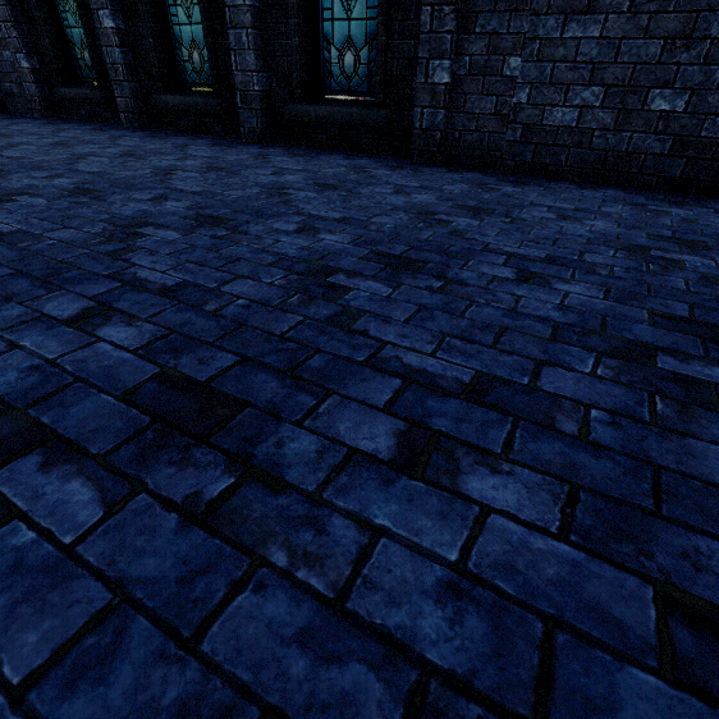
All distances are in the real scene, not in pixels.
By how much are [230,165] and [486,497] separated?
5.02 m

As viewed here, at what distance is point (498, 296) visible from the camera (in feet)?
6.58

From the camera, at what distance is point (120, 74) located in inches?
293

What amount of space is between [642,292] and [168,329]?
229 cm

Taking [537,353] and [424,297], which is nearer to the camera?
[537,353]

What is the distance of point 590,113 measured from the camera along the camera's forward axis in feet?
14.4

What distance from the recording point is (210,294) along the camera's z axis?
1.95 metres

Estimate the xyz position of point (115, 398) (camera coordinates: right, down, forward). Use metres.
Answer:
(-0.76, 0.12, 1.31)

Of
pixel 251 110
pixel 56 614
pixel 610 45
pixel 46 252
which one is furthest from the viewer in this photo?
pixel 251 110

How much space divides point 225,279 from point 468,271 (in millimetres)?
1298

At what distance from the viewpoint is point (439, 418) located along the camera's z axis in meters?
1.25

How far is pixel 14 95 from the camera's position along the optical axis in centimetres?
938

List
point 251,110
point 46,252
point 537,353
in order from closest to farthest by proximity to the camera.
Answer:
1. point 537,353
2. point 46,252
3. point 251,110

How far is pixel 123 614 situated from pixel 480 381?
115 centimetres

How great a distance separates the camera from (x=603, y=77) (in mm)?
4215

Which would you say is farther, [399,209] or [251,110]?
[251,110]

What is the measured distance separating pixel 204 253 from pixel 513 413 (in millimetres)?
1950

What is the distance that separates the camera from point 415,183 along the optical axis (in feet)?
14.1

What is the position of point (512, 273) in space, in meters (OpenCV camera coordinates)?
(0.86, -0.48, 2.27)

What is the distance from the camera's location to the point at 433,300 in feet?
6.41

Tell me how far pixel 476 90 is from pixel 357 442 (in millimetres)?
5212

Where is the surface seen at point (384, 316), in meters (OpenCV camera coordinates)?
(0.11, -0.19, 1.80)

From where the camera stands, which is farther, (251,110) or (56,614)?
(251,110)
